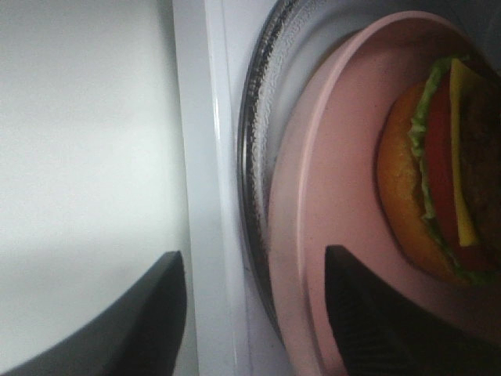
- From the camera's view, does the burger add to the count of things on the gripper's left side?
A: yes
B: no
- B
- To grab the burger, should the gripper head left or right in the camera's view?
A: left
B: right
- B
